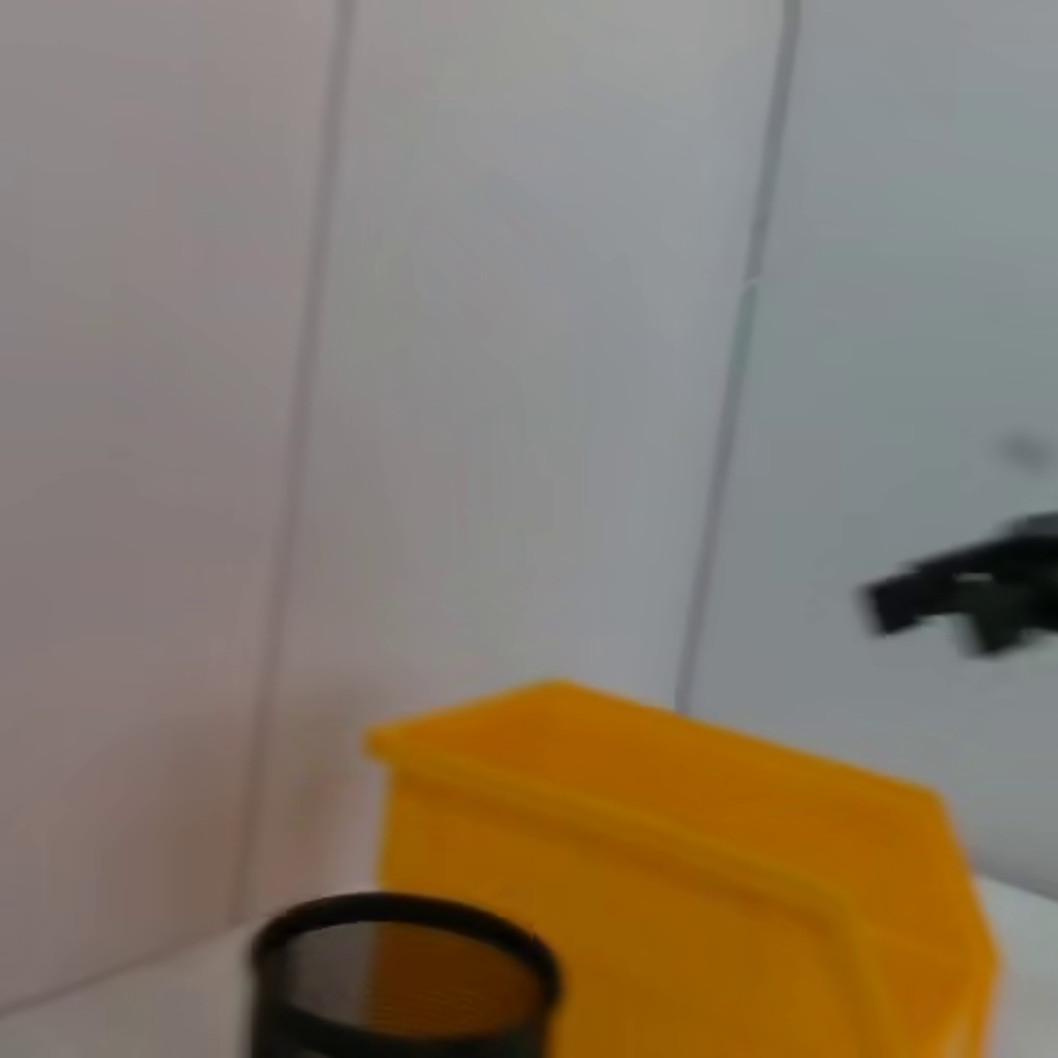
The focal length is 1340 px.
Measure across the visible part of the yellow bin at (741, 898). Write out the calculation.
Physical span ≈ 22.7 cm
Opposite edges: (382, 870), (968, 870)
Span in pixels = 968 - 382 = 586 px
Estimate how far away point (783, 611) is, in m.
0.889
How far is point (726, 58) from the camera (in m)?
0.820
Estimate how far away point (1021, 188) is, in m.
0.824
